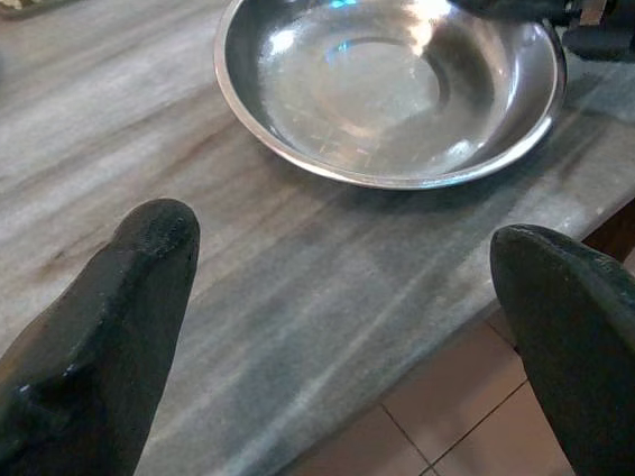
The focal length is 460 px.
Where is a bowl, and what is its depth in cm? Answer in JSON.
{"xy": [389, 62], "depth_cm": 25.6}
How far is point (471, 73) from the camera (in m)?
0.244
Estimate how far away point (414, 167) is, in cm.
20.8
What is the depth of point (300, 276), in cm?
17.4
